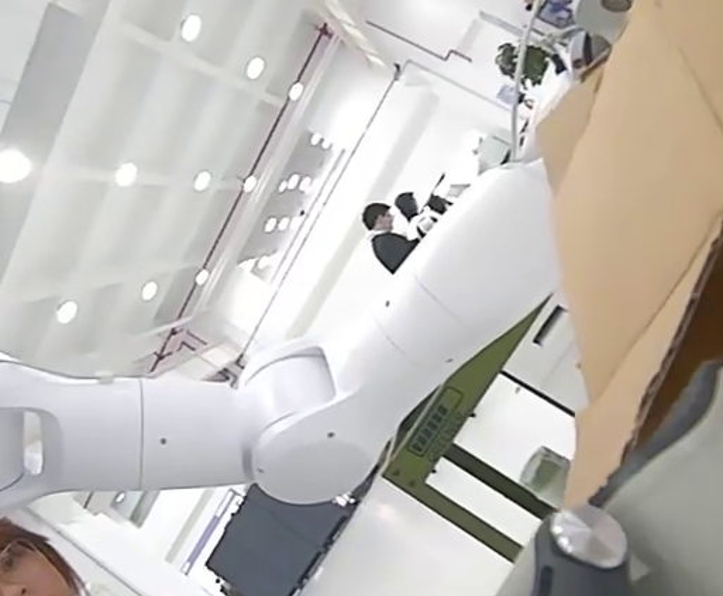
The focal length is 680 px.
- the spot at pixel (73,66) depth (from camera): 4811 mm
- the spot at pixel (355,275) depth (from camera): 6843 mm
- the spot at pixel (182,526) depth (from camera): 5250 mm
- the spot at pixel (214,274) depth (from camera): 7246 mm
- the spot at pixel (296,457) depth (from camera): 481 mm
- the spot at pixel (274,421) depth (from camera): 483 mm
